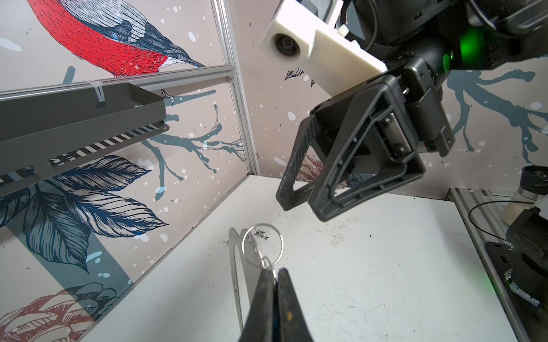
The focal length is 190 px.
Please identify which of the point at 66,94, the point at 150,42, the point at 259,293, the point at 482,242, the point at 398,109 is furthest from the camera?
the point at 150,42

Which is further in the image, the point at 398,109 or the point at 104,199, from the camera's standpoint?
the point at 104,199

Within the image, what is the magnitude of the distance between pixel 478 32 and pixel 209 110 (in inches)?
26.59

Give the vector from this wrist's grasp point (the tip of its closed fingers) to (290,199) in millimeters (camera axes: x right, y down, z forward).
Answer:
(14, -27, 57)

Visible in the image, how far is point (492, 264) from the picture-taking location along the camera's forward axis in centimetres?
38.6

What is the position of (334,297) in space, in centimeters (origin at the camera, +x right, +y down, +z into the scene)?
(12.2, 24.2, 38.1)

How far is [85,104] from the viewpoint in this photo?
0.36m

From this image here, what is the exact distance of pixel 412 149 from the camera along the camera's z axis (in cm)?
12.4

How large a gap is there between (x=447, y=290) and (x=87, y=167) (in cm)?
76.2

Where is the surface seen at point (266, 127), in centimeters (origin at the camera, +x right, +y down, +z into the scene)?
(-2.6, -15.6, 80.3)

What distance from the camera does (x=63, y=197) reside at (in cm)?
38.5

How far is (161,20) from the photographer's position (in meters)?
0.52

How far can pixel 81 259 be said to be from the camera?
41.2cm

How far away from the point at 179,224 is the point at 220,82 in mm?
492

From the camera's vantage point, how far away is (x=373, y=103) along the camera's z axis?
11.4 cm

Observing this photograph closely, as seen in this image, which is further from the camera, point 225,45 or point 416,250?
point 225,45

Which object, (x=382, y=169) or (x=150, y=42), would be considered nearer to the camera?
(x=382, y=169)

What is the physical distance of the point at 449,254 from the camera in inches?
16.61

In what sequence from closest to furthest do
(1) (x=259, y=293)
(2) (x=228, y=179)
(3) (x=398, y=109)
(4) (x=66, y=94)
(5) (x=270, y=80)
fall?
(1) (x=259, y=293) < (3) (x=398, y=109) < (4) (x=66, y=94) < (5) (x=270, y=80) < (2) (x=228, y=179)

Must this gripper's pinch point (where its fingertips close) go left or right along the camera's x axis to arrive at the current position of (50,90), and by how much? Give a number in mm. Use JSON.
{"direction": "left", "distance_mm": 369}

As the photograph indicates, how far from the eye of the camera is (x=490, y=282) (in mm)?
364

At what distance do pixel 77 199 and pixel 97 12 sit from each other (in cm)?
37.2

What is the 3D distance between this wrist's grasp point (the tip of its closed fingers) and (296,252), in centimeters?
42.1

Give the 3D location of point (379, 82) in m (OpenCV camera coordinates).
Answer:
(0.067, -0.050, 0.121)

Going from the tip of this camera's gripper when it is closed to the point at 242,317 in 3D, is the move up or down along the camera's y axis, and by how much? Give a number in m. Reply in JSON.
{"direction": "down", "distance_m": 0.228}

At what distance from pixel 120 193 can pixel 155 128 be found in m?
0.21

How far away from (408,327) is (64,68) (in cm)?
77.0
